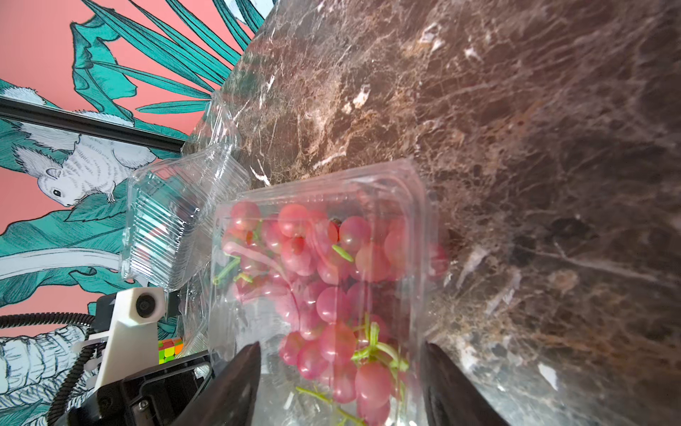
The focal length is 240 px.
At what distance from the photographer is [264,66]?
0.983 feet

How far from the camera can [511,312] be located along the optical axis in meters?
0.107

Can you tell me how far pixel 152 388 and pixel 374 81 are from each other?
256 mm

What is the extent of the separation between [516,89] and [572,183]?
46 millimetres

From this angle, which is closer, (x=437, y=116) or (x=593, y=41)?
(x=593, y=41)

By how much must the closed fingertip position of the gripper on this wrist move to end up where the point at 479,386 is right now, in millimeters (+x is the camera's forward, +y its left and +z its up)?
(19, -68, -24)

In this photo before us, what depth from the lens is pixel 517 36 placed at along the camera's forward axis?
10.9 centimetres

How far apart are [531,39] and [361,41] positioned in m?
0.113

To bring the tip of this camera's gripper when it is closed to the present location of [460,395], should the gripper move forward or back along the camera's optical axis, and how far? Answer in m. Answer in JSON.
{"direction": "back", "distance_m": 0.028}

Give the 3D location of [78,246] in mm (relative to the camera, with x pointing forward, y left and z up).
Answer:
(553, 601, -58)

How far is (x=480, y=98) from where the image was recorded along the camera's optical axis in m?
0.120

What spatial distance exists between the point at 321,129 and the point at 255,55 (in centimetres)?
19.6

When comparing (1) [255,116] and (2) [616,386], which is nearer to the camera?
(2) [616,386]

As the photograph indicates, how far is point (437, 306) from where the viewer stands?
0.429 feet

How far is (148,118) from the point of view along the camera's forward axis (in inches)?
22.88

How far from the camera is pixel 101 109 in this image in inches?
21.23

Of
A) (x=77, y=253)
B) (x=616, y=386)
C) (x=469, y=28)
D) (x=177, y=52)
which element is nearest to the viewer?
(x=616, y=386)

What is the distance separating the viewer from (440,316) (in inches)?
5.10

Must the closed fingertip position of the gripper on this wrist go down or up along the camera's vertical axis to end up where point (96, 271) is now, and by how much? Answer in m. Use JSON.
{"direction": "down", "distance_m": 0.064}

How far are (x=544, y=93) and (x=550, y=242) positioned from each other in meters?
0.059

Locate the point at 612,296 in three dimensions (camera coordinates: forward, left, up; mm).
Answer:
(85, -99, -26)

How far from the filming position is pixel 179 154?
703 millimetres

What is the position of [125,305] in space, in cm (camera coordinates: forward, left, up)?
(19.7, 17.6, -6.7)

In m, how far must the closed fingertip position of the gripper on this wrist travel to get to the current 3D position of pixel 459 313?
0.068

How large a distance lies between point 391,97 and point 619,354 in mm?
155

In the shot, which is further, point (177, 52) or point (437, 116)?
point (177, 52)

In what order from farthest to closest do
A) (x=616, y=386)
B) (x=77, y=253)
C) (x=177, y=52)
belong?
(x=77, y=253), (x=177, y=52), (x=616, y=386)
